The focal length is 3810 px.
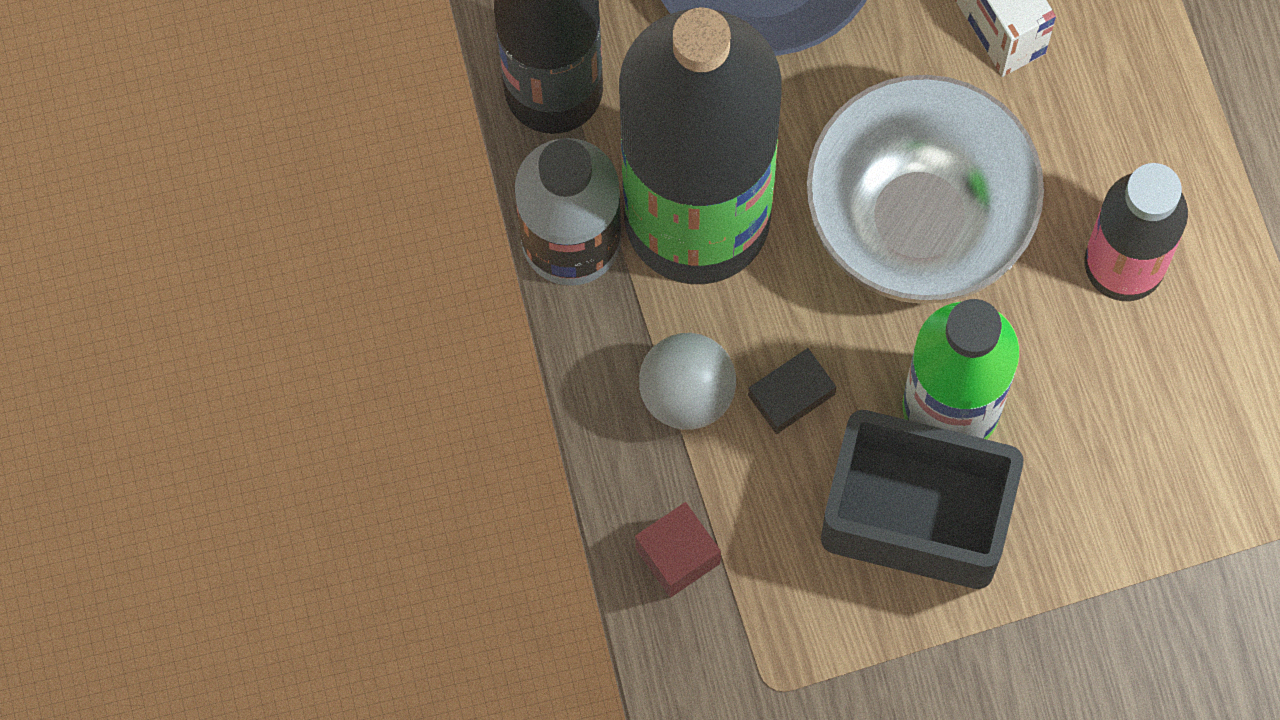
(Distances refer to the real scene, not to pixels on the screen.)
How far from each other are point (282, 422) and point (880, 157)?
98.7cm

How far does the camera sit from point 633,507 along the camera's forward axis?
2.236 meters

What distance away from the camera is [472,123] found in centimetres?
321.5

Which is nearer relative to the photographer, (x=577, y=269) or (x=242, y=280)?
(x=577, y=269)

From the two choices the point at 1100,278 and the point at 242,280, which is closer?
the point at 1100,278

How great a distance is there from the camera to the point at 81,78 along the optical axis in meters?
3.228

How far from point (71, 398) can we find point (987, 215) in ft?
3.671

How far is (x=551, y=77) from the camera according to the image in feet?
7.212

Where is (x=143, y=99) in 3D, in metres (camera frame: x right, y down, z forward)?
(-0.420, -0.220, 3.223)

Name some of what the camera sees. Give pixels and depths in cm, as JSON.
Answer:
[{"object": "bin", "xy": [921, 499], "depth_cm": 223.2}]

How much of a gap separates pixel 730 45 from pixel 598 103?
0.304 meters

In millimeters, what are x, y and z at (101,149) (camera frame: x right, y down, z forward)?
(-453, -177, 3211)

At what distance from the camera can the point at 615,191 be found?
2.181 metres

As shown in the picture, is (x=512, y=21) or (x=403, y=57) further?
(x=403, y=57)

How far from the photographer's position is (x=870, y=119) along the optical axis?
226.4 centimetres

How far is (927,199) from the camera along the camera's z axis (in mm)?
2279

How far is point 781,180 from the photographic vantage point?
228.7 centimetres

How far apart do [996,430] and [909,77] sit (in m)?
0.214
